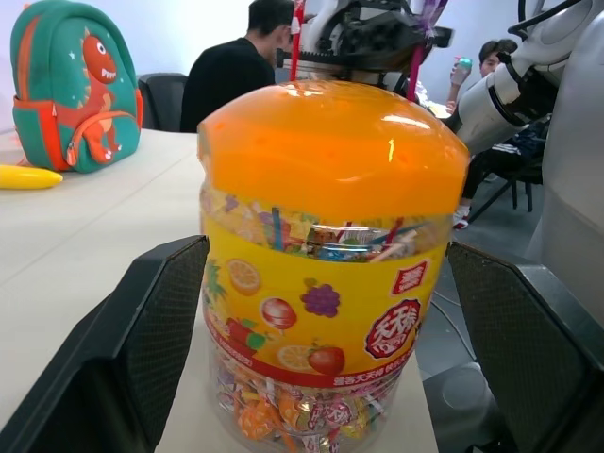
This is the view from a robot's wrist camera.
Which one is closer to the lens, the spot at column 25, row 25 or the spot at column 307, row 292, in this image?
The spot at column 307, row 292.
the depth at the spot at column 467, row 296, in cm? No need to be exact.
9 centimeters.
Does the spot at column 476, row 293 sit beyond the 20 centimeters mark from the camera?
No.
